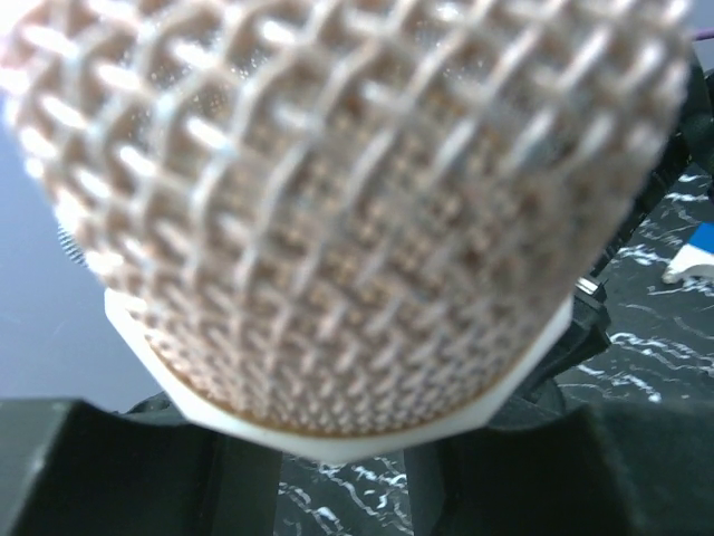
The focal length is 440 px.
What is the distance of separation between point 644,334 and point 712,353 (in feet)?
0.225

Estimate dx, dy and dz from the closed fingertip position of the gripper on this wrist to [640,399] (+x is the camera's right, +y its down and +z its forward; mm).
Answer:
(345, 131, 358)

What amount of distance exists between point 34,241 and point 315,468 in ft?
1.496

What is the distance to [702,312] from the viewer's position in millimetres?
527

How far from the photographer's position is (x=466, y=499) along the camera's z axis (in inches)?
2.54

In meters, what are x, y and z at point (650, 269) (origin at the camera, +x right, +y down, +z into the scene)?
(0.399, -0.003, 0.570)

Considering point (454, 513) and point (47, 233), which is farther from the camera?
point (47, 233)

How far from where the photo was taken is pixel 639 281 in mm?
569

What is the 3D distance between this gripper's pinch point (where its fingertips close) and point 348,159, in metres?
0.109

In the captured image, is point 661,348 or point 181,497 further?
point 661,348

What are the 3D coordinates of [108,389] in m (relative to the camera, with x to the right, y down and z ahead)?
(-0.359, 0.176, 0.648)

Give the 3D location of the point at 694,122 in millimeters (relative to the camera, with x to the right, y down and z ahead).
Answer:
(192, -83, 240)

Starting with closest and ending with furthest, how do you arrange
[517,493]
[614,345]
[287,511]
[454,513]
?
[517,493], [454,513], [614,345], [287,511]

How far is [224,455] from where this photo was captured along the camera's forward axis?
66 mm

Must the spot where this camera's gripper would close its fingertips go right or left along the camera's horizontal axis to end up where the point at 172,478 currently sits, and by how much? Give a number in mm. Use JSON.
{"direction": "left", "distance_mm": 20}

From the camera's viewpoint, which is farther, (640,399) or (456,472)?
(640,399)

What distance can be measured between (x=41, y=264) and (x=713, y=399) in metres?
0.797

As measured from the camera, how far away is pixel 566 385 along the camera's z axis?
54.1 centimetres

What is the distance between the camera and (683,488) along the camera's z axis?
0.099ft

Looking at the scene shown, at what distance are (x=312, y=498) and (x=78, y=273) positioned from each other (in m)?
0.428

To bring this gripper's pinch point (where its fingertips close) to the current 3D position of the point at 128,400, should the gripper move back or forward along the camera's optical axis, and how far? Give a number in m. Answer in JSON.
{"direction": "forward", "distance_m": 0.533}

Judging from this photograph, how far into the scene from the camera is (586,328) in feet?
0.817

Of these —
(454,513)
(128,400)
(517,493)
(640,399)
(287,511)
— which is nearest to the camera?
(517,493)

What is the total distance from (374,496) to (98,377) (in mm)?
425

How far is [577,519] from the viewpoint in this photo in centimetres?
3.9

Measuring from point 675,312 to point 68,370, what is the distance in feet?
2.612

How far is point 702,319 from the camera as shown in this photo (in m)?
0.523
